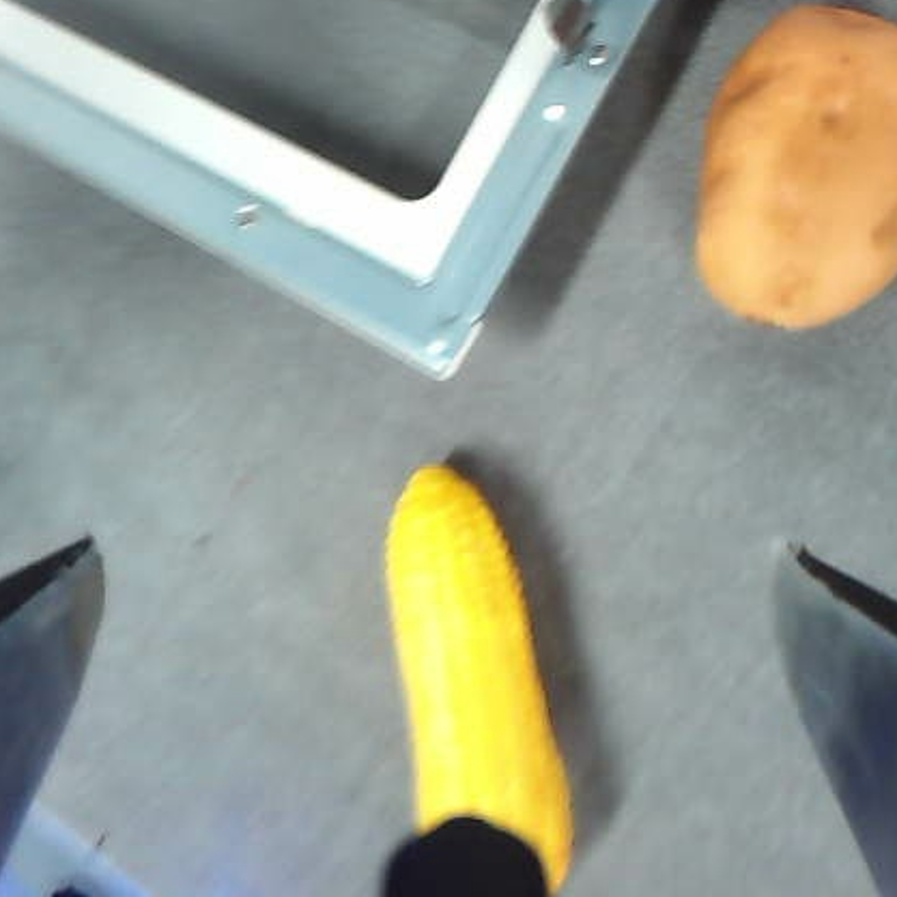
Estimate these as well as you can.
Prompt: To bring the yellow corn cob horizontally closer to the potato, is moving it rightward in the image the wrong way?
Response: No.

Prompt: Placing a thin print of this photo face down on a lightbox and looking down through the paper, which side would the potato appear on: left or right?
Response: Left.

